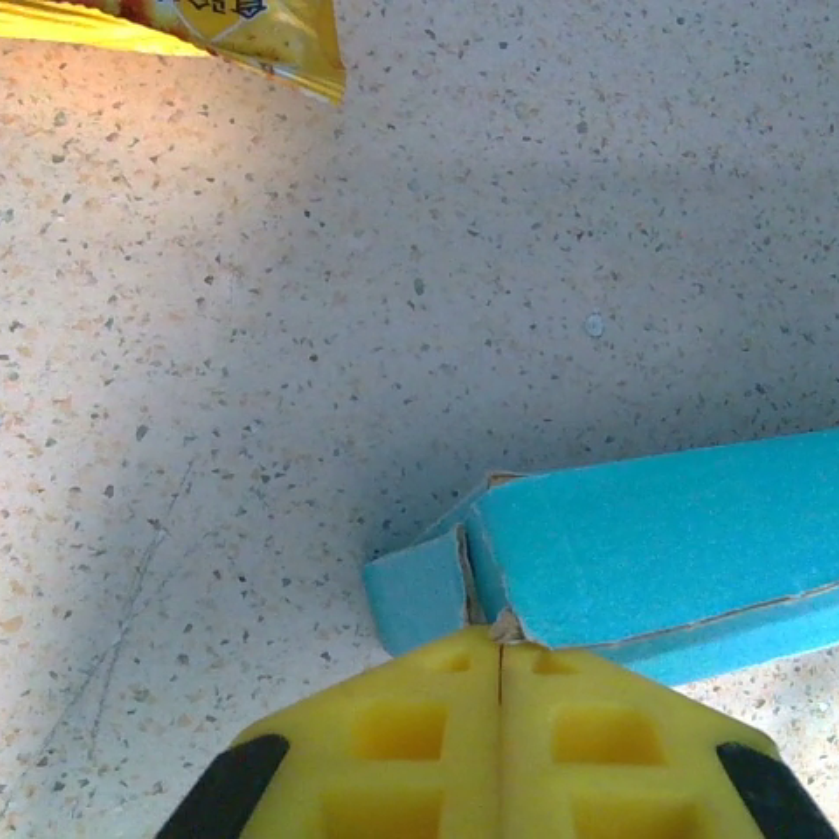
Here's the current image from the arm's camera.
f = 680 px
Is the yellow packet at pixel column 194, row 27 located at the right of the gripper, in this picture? No.
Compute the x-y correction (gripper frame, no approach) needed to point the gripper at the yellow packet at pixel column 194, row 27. It's 0.081 metres to the left and 0.084 metres up in the gripper's frame.
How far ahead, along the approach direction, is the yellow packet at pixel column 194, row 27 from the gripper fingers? 0.135 metres from the fingertips.
